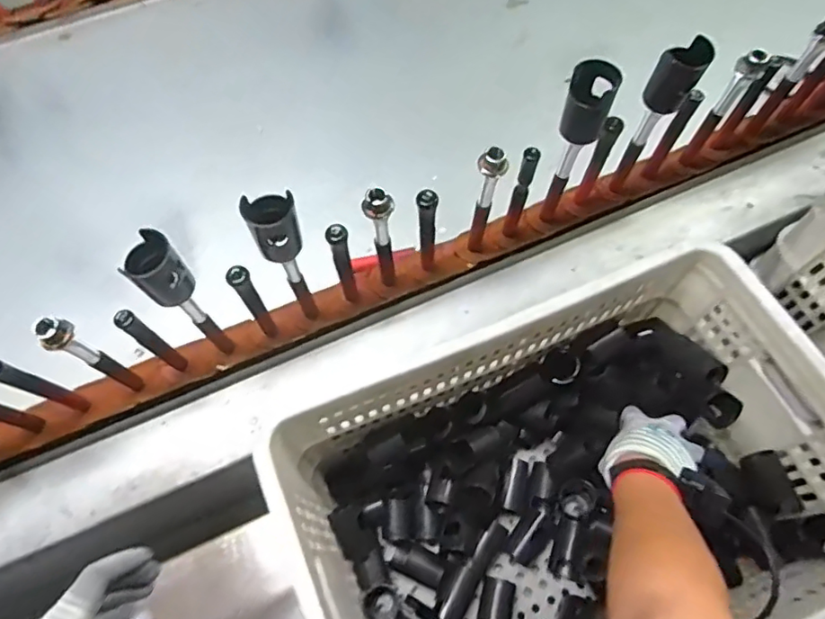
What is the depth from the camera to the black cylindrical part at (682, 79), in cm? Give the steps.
Edge pixels: (702, 35), (650, 111)
Actual size across the line of sight ≈ 8.8 cm
Size in the image = √((702 - 650)² + (111 - 35)²) = 92 px
Focal length ≈ 560 px
Depth = focal length · actual size / size in the image = 560 · 8.8 / 92 = 53.6 cm
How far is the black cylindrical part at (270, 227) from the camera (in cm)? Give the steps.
Edge pixels: (267, 194), (282, 264)
Actual size across the line of sight ≈ 6.1 cm
Size in the image = √((282 - 267)² + (264 - 194)²) = 72 px
Depth = focal length · actual size / size in the image = 560 · 6.1 / 72 = 47.4 cm
